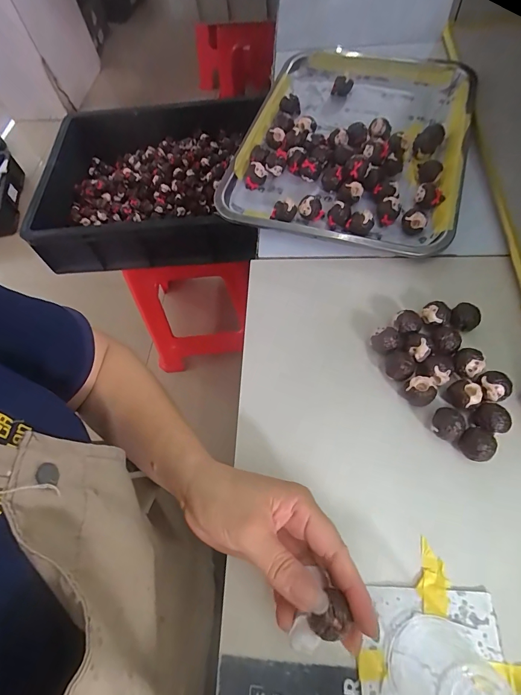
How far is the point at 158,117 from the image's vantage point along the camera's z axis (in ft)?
2.957

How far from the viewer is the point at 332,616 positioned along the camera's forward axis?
204mm

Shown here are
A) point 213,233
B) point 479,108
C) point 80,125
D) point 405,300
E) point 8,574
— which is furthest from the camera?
point 80,125

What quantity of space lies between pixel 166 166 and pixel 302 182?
49.7cm

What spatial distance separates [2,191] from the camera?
64.70 inches

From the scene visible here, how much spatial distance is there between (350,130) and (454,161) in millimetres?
135

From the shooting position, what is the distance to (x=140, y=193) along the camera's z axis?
819 millimetres

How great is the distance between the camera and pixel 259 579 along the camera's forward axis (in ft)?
1.007

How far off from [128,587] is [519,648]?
10.02 inches

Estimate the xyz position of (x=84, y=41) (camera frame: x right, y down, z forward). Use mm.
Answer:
(-991, -1719, 2055)

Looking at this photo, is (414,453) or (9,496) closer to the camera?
(9,496)

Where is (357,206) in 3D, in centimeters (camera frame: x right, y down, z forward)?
(11.1, -16.1, 41.5)

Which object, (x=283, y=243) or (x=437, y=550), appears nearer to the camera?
(x=437, y=550)

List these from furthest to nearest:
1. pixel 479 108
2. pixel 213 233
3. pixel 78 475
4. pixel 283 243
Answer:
pixel 213 233 > pixel 479 108 > pixel 283 243 > pixel 78 475

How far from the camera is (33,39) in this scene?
5.704ft

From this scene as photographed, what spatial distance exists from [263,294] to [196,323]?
3.671ft

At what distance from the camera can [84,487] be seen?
8.61 inches

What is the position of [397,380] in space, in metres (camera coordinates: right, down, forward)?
(0.120, 0.029, 0.321)

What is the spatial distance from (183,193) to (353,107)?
416 millimetres

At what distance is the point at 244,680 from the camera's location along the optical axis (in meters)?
0.240

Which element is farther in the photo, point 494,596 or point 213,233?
point 213,233

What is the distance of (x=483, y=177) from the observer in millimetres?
462

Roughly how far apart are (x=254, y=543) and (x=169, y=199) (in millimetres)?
754
